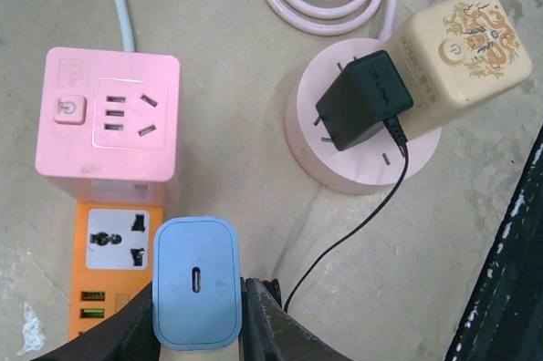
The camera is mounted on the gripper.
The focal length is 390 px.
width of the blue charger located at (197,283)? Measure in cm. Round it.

Approximately 3cm.

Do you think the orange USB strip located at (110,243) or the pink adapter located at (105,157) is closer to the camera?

The pink adapter.

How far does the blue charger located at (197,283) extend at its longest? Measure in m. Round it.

Approximately 0.04m.

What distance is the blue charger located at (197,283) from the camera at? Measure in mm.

Approximately 122mm.

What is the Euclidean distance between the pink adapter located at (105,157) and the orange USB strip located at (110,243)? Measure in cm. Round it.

Approximately 7cm.

